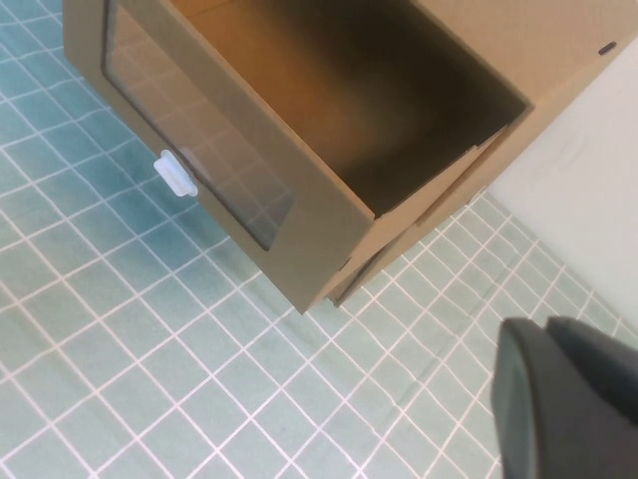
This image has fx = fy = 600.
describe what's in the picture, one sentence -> A brown, open-topped compartment with a see-through front panel and a small white handle sits above a pale green tiled floor, with a plain light wall on the right and a dark gripper part in the bottom corner.
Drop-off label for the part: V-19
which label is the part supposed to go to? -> The part should go to V-19.
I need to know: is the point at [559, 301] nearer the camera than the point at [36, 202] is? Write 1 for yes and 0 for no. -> 0
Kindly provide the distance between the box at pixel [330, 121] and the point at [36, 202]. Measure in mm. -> My estimate is 271 mm.
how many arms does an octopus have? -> Eight arms
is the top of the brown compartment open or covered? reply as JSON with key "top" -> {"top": "open"}
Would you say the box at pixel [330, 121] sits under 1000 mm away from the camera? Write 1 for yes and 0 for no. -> 1
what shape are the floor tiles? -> Square
